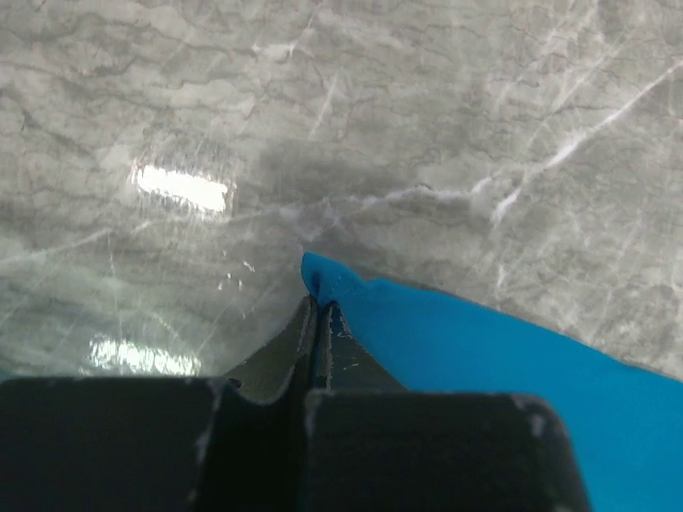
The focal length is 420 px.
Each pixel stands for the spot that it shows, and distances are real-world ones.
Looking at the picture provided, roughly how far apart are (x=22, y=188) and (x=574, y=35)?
0.812 ft

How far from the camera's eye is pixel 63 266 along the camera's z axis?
16.5 centimetres

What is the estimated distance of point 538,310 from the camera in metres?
0.21

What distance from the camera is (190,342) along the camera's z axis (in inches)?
7.00

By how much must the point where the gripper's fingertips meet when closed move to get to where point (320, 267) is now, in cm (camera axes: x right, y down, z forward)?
(-0.2, -1.4, 2.9)

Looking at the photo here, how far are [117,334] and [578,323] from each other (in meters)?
0.22

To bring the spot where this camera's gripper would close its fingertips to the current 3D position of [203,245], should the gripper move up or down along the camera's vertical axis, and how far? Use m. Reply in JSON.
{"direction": "up", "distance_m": 0.023}

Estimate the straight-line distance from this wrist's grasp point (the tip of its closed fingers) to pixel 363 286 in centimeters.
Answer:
4.1

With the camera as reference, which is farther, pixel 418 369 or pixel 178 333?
pixel 418 369

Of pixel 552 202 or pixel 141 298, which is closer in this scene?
pixel 141 298

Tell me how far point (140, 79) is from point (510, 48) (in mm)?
161

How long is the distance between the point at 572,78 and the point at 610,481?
220 mm

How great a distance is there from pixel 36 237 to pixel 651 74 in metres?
0.29

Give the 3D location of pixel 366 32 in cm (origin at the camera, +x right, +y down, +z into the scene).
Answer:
(1.1, -9.6, 17.6)

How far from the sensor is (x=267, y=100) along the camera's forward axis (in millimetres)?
172

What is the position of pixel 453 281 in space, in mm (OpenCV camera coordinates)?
(53, 11, 197)

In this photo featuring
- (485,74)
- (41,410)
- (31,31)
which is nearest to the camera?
(41,410)

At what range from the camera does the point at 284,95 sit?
17.3 centimetres

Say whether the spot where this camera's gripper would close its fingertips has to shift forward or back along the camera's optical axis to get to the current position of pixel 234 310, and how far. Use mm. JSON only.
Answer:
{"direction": "forward", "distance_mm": 30}

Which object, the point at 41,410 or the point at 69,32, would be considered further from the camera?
the point at 69,32

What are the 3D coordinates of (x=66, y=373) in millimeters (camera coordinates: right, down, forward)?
(-112, 47, 170)

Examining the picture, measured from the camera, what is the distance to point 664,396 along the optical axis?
0.23 m

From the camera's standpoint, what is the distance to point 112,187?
16.5 cm

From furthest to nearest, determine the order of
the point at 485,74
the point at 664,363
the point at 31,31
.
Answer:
the point at 664,363 > the point at 485,74 > the point at 31,31

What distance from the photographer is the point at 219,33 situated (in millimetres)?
166

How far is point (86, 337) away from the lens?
0.557 ft

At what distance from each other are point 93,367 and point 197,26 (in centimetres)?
14.5
